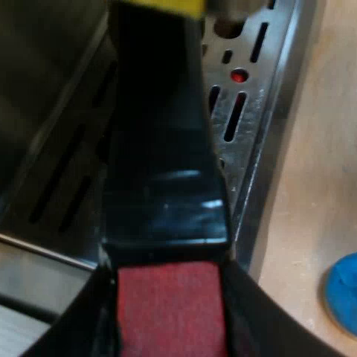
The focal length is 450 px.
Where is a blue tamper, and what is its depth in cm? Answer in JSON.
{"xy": [355, 293], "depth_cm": 24.3}
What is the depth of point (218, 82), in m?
0.267
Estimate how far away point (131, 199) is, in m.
0.094
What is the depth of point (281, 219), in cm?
28.6
